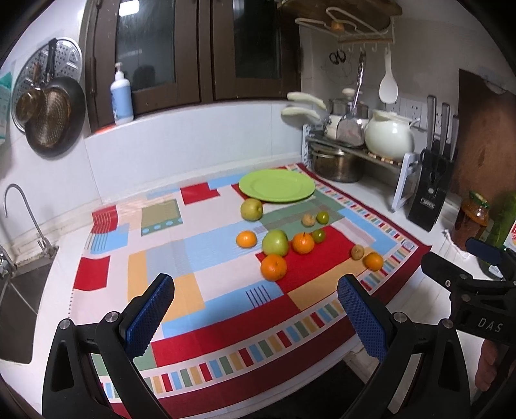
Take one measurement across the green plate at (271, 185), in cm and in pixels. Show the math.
Real span: about 21.9 cm
Edges: (238, 185), (314, 185)
Apparent span = 314 - 238 = 76 px
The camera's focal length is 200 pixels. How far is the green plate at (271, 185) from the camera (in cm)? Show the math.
Distance = focal length * real span / apparent span = 200 * 21.9 / 76 = 57.6 cm
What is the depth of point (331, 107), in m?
0.549
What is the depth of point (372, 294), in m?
0.260
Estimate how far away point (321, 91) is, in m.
0.617
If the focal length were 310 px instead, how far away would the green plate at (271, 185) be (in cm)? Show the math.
Distance = focal length * real span / apparent span = 310 * 21.9 / 76 = 89.3 cm
